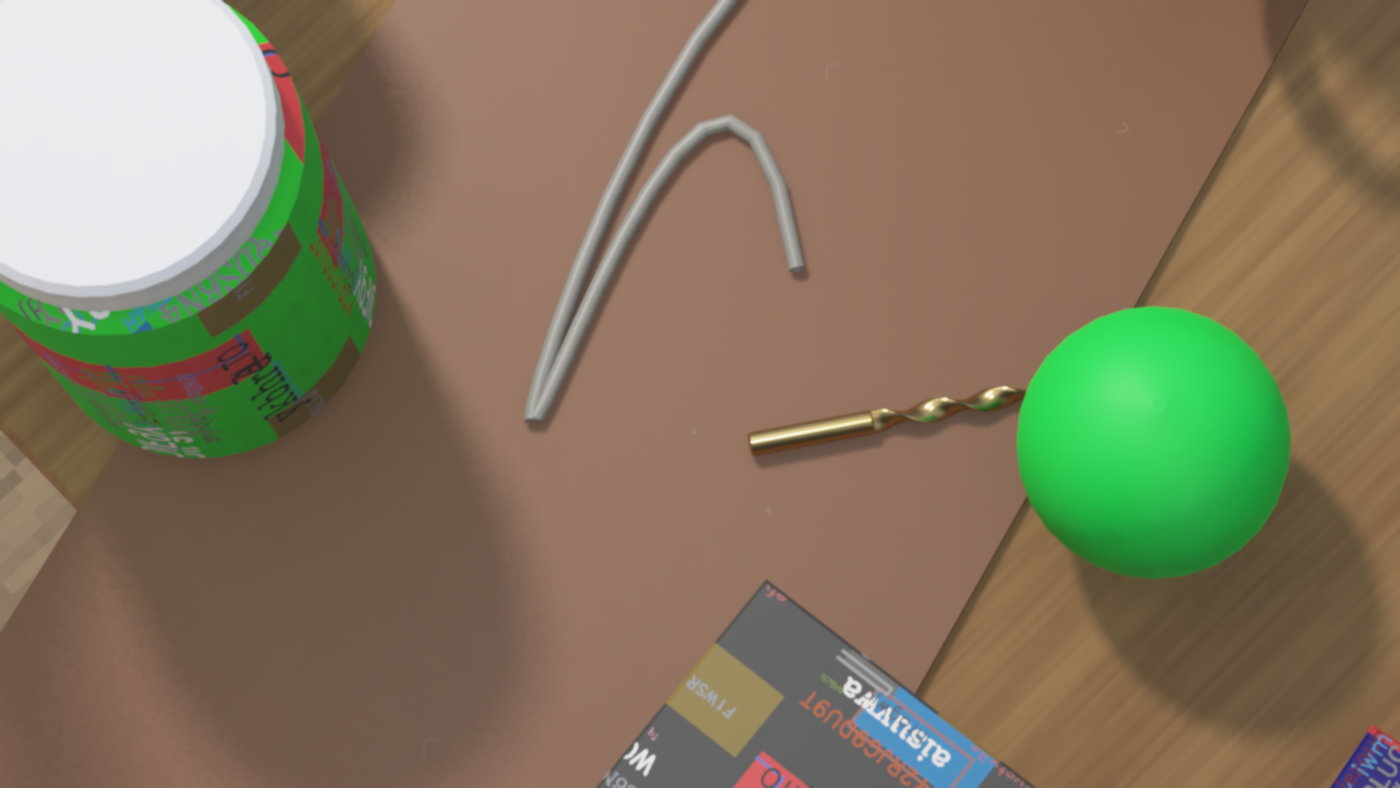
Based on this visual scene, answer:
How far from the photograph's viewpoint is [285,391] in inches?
37.55

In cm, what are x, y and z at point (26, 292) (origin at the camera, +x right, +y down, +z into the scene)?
(-15.3, -2.3, 87.0)

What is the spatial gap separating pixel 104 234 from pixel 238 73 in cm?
4.8

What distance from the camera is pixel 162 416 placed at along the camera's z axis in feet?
3.10

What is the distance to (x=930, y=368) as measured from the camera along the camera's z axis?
98.0 cm

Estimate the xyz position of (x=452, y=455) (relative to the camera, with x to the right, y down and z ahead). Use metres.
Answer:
(-0.064, 0.016, 0.982)

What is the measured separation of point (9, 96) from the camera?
874 mm

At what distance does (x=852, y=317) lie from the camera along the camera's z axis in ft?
3.23

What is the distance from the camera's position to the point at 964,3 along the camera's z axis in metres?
1.01

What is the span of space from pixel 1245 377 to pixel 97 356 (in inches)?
10.72

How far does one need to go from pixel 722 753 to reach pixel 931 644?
0.18 meters

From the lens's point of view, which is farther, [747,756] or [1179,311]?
[1179,311]

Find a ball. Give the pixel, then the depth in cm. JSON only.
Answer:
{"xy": [1153, 442], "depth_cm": 90.2}

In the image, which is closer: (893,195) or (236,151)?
(236,151)

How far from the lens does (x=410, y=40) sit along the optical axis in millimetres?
1015

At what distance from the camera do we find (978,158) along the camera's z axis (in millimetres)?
995

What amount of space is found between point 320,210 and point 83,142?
6.6cm

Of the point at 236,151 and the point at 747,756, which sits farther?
the point at 236,151
